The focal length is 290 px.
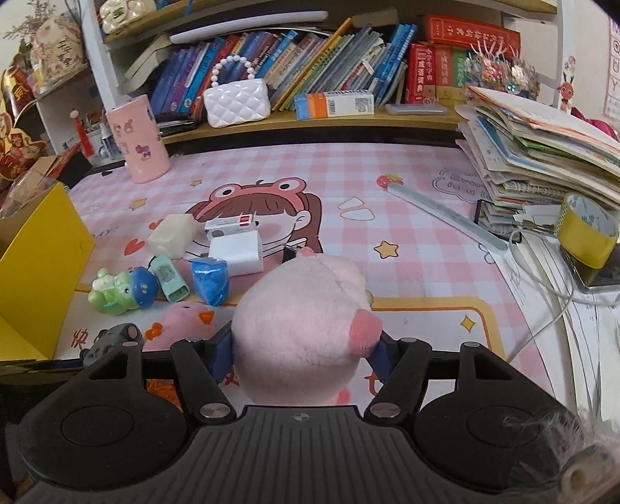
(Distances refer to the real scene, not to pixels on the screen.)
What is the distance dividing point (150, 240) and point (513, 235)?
42.5cm

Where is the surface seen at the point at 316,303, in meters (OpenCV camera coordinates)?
(0.007, 0.018, 0.112)

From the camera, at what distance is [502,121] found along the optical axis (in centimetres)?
27.1

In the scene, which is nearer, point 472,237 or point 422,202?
point 472,237

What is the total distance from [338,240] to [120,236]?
0.32 metres

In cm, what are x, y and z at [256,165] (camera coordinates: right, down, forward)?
(-7.1, -15.4, 46.4)

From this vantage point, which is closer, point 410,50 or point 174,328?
point 174,328

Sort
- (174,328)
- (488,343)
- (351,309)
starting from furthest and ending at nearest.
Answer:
(174,328) > (488,343) > (351,309)

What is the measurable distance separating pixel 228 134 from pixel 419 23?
472 millimetres

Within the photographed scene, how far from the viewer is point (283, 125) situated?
1.669 feet

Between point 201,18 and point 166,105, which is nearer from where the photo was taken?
point 201,18

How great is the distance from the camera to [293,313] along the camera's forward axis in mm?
110

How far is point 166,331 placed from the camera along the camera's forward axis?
0.804 feet

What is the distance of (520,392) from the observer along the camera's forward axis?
51 millimetres

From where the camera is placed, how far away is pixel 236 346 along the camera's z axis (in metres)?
0.12

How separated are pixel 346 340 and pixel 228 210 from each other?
30.8cm

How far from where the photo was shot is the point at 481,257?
26.1 centimetres

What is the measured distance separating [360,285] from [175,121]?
62.7 cm

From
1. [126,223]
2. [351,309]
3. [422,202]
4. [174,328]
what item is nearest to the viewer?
[351,309]

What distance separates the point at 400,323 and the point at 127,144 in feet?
1.71

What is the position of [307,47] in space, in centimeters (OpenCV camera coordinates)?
(1.6, -40.6, 45.5)

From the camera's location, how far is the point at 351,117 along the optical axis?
0.48 m

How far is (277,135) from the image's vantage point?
532 mm
